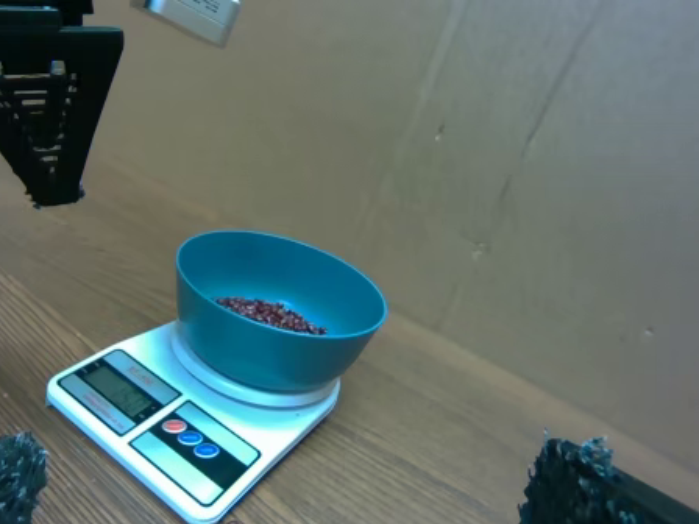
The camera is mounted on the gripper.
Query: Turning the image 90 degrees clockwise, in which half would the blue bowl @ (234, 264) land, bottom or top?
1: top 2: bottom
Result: 1
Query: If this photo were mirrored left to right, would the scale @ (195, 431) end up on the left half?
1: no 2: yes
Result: 1
